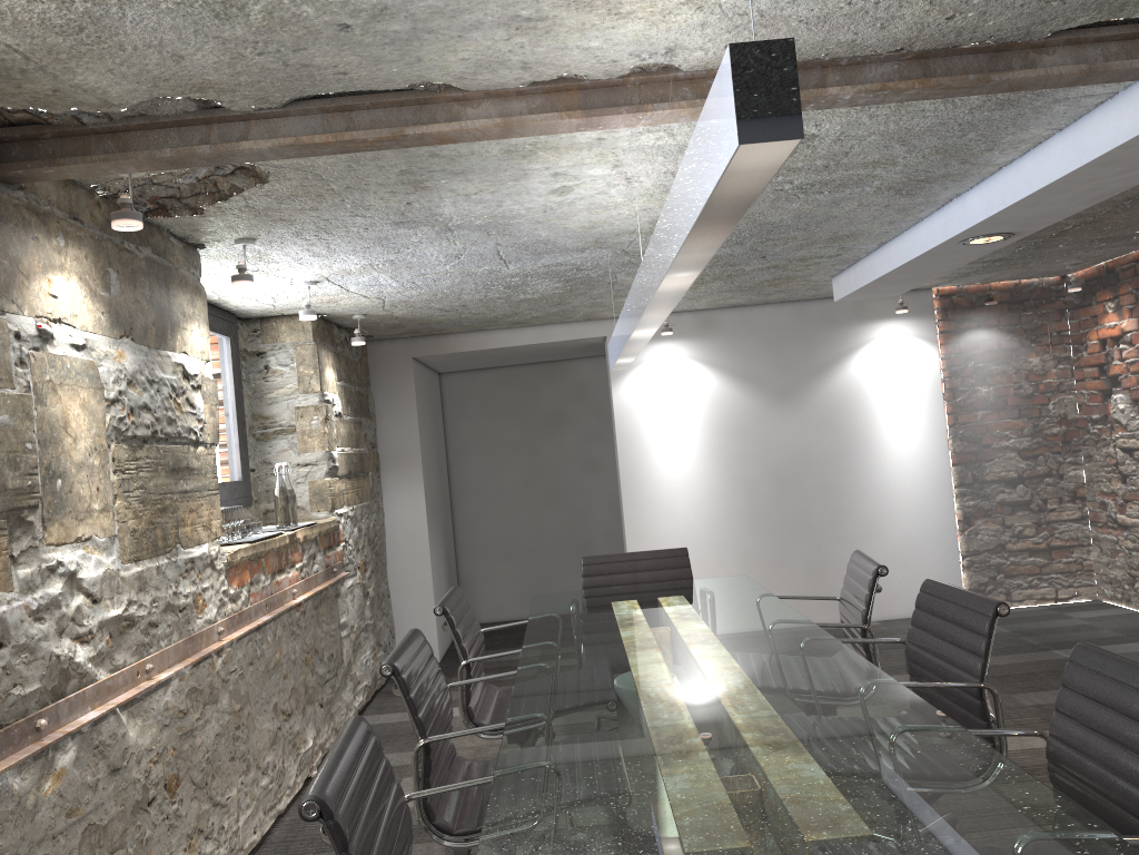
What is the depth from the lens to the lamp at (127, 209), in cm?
254.9
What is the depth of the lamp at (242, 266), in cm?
345.7
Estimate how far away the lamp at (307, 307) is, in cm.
432.8
